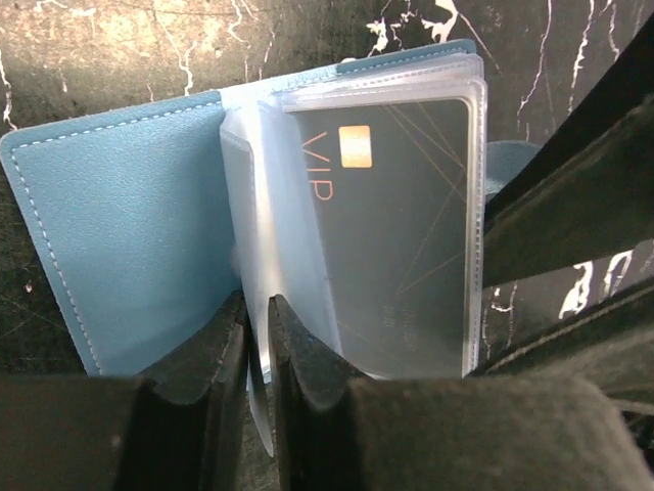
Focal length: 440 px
> What's the distance between the gripper's fingertips and the dark card at (391, 235) in centimeters?
5.0 cm.
